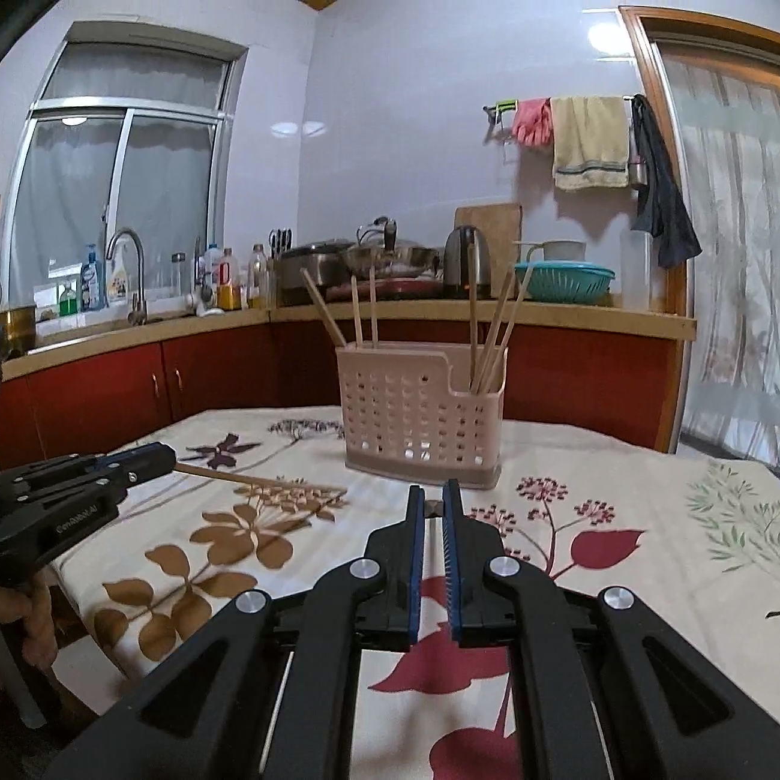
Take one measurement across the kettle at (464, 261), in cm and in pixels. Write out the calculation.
Real size ≈ 13.7 cm
Edges: (443, 262), (490, 261)
Apparent size = √((490 − 443)² + (262 − 261)²) = 47 px
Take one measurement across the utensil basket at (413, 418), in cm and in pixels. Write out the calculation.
Real size ≈ 18.3 cm
Edges: (342, 409), (502, 418)
Apparent size = √((502 − 342)² + (418 − 409)²) = 160 px
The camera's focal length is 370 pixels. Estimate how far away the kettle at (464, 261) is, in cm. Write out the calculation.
Depth = focal length × real size ÷ apparent size = 370 × 13.7 ÷ 47 = 107.9 cm
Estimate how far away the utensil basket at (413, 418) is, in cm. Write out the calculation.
Depth = focal length × real size ÷ apparent size = 370 × 18.3 ÷ 160 = 42.3 cm
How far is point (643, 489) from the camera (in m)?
0.364
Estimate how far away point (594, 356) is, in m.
0.624
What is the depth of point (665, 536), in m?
0.279
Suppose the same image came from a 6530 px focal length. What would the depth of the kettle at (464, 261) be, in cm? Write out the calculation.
Depth = focal length × real size ÷ apparent size = 6530 × 13.7 ÷ 47 = 1903.4 cm
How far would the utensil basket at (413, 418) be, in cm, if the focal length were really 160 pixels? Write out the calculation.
Depth = focal length × real size ÷ apparent size = 160 × 18.3 ÷ 160 = 18.3 cm
